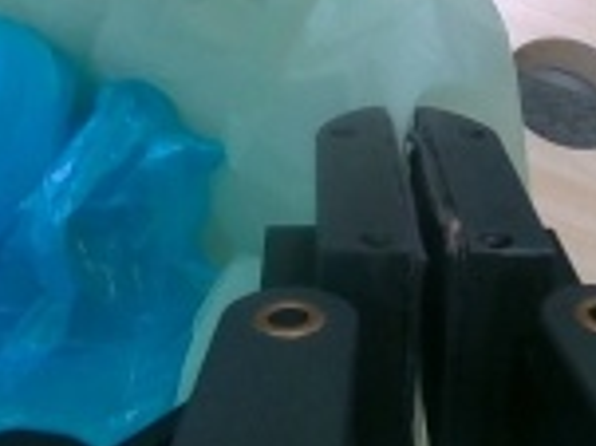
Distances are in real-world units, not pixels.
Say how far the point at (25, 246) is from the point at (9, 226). Approx. 0.5 cm
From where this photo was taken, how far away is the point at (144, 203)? Approx. 16.5 cm
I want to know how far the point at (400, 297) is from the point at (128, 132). Approx. 9.5 cm
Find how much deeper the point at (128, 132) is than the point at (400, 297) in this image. Approx. 8.2 cm
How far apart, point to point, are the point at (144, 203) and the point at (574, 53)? Approx. 21.1 cm
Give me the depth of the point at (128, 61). Approx. 16.1 cm
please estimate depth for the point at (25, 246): Approx. 15.4 cm
